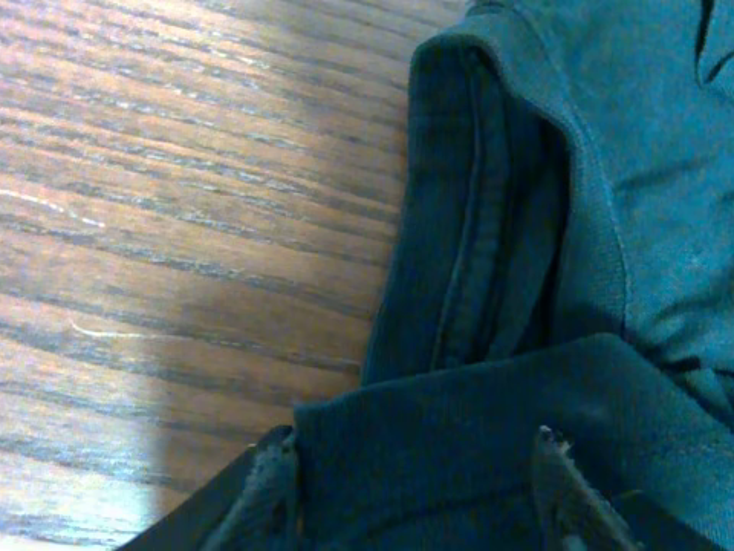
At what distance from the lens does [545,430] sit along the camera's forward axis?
8.6 centimetres

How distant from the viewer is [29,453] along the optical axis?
0.098 metres

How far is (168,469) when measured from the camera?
3.92 inches

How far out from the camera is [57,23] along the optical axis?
108 mm

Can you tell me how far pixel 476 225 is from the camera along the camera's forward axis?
4.19 inches

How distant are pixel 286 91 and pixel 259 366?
0.196 feet

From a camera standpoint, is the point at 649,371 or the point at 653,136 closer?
the point at 649,371

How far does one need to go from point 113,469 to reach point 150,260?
4.0 centimetres

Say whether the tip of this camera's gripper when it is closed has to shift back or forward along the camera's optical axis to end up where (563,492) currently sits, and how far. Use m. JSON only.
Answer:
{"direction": "back", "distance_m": 0.020}

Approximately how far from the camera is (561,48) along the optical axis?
4.27 inches

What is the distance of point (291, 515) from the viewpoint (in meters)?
0.091

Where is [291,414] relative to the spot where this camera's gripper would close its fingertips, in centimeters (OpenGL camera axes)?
(-2.5, 0.6, -0.8)

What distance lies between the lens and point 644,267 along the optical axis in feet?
0.346

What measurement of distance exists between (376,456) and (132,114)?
0.085 metres

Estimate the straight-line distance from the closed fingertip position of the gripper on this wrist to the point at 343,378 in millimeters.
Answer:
21

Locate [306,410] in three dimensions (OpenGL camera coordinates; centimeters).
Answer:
(-1.1, -2.6, -9.8)

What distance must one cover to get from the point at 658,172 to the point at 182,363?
0.115 metres

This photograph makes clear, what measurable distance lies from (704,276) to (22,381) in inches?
5.64

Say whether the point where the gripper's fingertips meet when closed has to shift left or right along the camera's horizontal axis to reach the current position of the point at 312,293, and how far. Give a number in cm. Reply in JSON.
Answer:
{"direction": "left", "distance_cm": 2.1}

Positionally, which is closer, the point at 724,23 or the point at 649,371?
the point at 649,371

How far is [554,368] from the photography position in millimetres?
95

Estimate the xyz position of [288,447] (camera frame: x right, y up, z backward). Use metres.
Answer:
(-0.014, -0.030, -0.089)

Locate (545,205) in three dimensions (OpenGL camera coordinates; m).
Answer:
(0.039, 0.015, -0.105)
